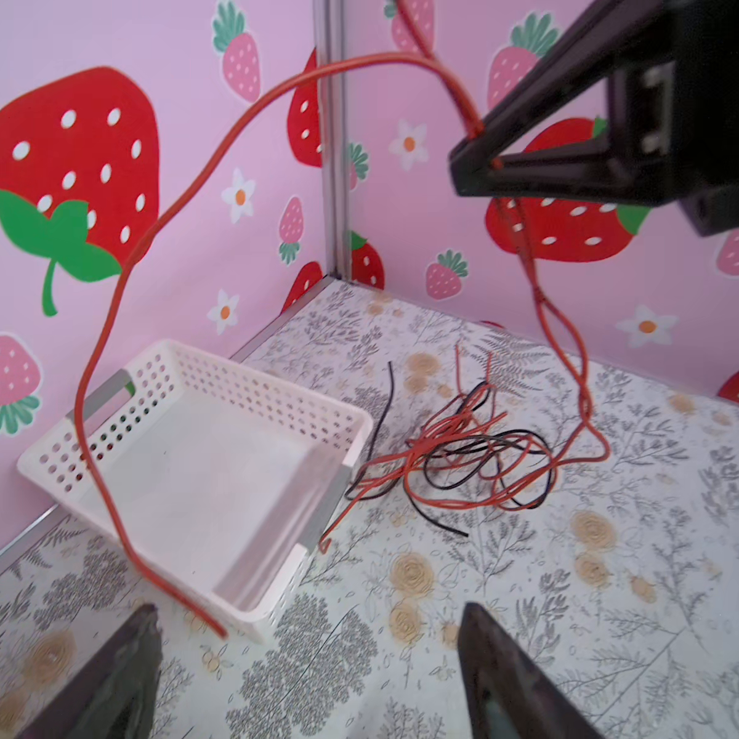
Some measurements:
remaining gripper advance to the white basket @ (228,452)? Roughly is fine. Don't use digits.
fourteen inches

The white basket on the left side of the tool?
yes

